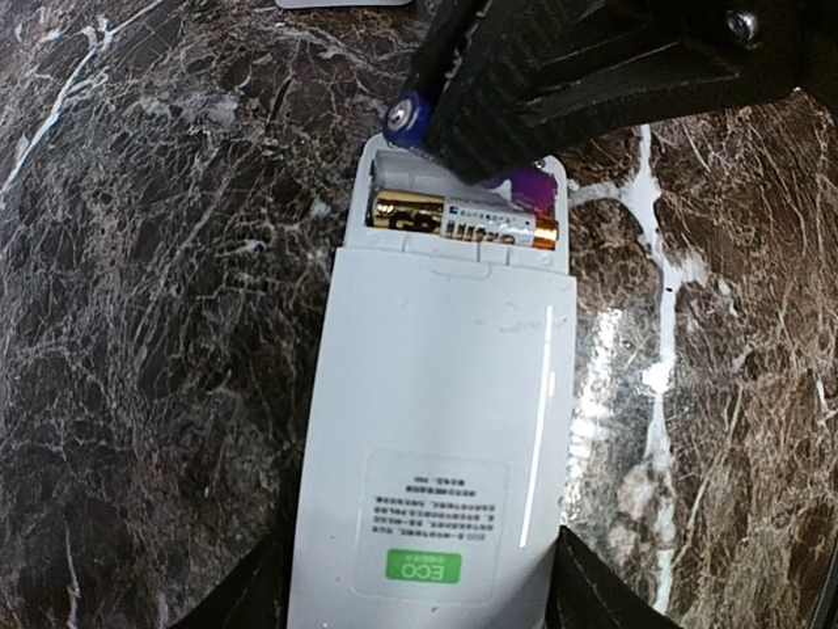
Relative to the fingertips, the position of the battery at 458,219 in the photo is higher.
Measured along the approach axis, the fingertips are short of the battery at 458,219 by 4 centimetres.
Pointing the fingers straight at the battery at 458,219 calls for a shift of 1 centimetre right and 7 centimetres up.
